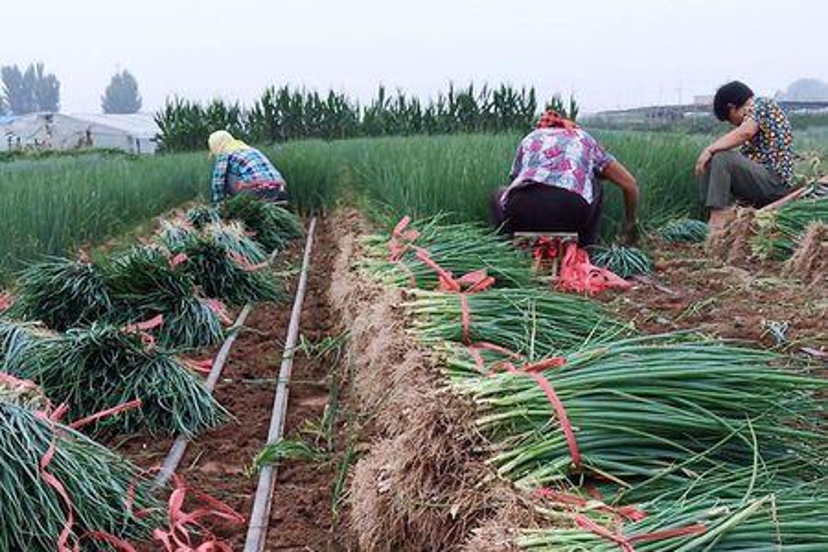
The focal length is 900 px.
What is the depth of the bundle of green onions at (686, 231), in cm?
607.8
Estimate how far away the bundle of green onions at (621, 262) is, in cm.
477.9
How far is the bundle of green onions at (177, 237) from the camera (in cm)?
544.1
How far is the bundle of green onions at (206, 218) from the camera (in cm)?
640.6
